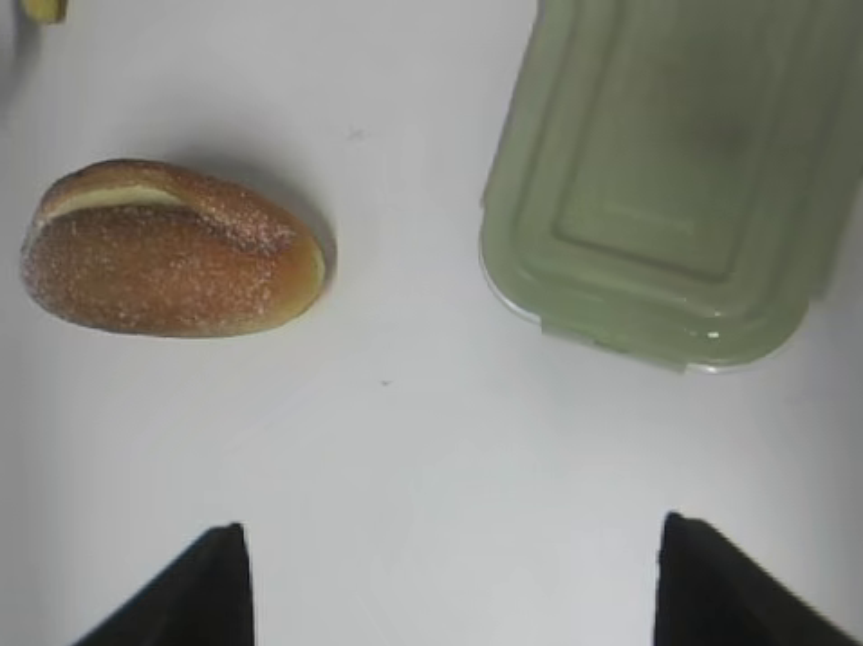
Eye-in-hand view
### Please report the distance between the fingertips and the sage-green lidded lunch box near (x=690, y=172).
17.9 centimeters.

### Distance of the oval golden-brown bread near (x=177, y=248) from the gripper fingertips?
21.9 centimeters.

